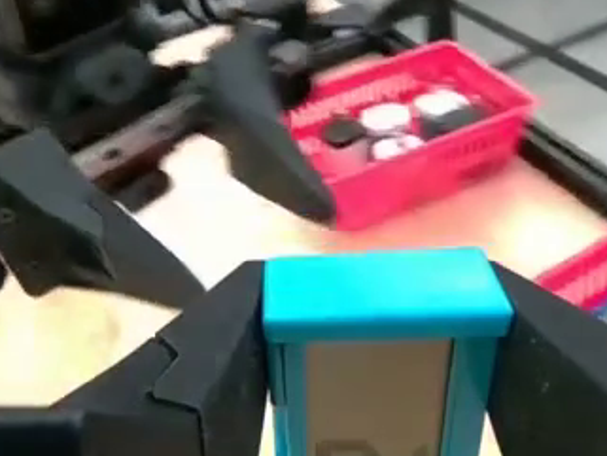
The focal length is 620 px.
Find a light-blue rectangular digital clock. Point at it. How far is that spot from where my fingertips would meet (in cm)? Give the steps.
Where the fingertips would meet: pixel (369, 287), depth: about 10.9 cm
Light-blue rectangular digital clock: pixel (388, 320), depth: about 8.6 cm
Ahead = object depth - fingertip depth = 8.6 - 10.9 = -2.3 cm
Right of the fingertips: about 0.0 cm
Down from the fingertips: about 0.1 cm
Distance = sqrt(ahead^2 + right^2 + down^2) = sqrt((-2.3)^2 + 0.0^2 + 0.1^2) = 2.3 cm
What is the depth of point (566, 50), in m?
2.066
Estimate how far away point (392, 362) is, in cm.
9.0
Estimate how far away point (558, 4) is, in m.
2.319
